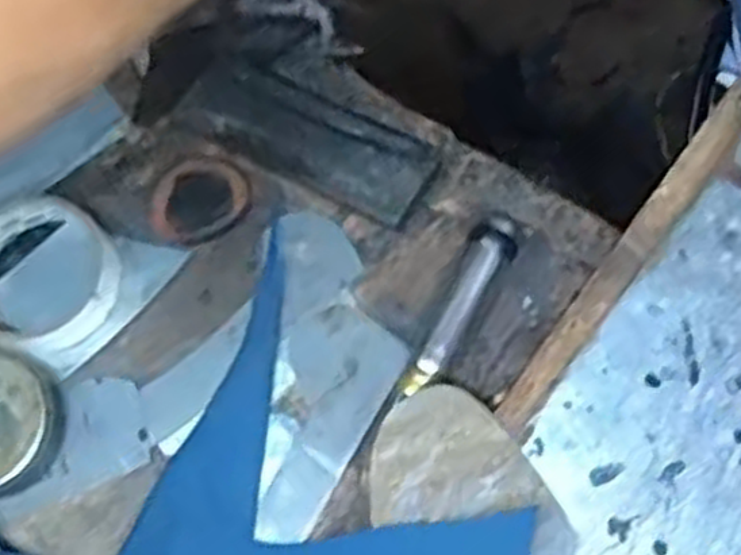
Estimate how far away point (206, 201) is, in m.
0.56
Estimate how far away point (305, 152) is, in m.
0.56
